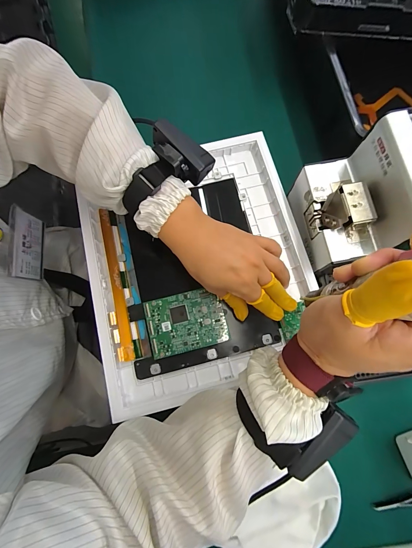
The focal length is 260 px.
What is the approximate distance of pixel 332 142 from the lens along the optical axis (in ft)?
1.220

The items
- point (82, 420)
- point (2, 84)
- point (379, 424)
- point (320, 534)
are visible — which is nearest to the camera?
point (2, 84)

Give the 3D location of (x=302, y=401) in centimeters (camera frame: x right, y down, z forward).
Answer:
(7.2, 9.5, 19.7)

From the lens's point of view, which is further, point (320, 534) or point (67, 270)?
point (67, 270)

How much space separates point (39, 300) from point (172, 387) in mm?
232

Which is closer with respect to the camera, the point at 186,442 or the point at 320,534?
the point at 186,442

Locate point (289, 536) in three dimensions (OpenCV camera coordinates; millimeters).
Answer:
(91, 287, 288)

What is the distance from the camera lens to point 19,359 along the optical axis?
28.3 centimetres

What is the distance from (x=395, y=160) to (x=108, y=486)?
1.279 ft

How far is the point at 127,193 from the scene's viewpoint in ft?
0.868

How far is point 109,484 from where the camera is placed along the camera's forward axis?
224 millimetres

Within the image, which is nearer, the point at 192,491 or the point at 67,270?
the point at 192,491

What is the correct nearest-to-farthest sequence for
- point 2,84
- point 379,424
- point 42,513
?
1. point 42,513
2. point 2,84
3. point 379,424

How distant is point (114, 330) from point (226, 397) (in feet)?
0.508

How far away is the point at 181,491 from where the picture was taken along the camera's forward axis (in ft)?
0.737

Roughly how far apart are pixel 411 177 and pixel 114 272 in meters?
0.332

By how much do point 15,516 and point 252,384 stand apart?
0.628 feet

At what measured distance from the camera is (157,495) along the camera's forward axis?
0.704 feet

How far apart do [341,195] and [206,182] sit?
179mm

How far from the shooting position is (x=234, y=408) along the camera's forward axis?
232 mm

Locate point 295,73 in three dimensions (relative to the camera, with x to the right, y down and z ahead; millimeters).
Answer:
(151, -338, 444)

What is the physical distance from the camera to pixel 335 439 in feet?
0.758

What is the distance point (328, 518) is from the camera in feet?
0.946
